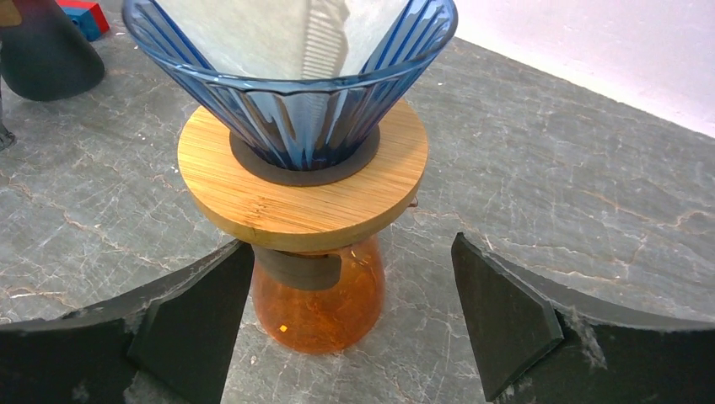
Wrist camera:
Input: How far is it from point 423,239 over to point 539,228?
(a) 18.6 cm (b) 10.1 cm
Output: (b) 10.1 cm
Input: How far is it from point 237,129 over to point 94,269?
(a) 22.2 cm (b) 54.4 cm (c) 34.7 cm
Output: (a) 22.2 cm
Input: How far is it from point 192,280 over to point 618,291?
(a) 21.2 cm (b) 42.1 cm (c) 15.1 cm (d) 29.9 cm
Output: (d) 29.9 cm
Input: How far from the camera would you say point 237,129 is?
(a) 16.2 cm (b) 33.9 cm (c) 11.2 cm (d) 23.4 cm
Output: (c) 11.2 cm
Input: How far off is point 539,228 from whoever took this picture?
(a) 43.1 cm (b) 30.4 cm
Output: (b) 30.4 cm
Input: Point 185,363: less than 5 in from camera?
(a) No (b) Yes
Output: (b) Yes
